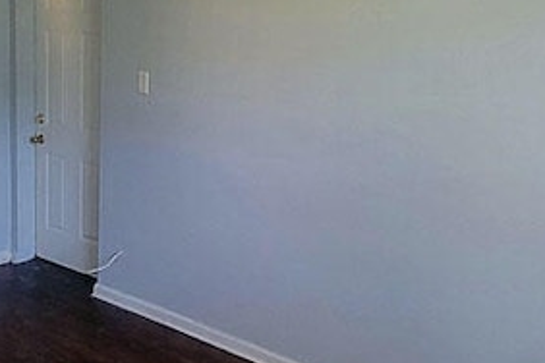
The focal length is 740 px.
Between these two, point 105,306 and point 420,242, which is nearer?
point 420,242

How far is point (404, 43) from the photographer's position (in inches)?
115

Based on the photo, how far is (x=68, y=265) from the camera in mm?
4665

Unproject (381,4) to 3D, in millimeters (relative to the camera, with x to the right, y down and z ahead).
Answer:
(431, -704, 2954)

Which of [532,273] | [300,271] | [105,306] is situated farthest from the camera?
[105,306]

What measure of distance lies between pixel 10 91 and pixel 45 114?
28cm

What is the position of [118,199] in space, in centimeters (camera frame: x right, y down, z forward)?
(-86, 10, 411)

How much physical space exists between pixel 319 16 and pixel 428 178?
0.82m

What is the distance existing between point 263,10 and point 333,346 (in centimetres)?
153

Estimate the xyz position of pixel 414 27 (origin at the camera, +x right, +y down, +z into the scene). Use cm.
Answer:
(55, -60, 288)

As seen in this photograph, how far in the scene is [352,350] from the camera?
10.7ft

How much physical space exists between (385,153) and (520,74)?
0.62m

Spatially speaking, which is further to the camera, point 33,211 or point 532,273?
point 33,211

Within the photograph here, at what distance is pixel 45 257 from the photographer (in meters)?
4.80

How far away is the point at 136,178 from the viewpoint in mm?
4000

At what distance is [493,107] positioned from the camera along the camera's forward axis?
2.74 m

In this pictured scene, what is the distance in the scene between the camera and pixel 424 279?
302 centimetres

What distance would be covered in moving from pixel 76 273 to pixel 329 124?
221 cm

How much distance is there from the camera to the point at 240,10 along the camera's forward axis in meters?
3.40

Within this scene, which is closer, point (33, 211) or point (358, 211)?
point (358, 211)

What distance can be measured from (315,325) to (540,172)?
123cm

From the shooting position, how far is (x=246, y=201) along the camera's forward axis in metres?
3.53

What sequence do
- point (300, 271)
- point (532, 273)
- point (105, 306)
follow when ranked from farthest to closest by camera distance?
1. point (105, 306)
2. point (300, 271)
3. point (532, 273)
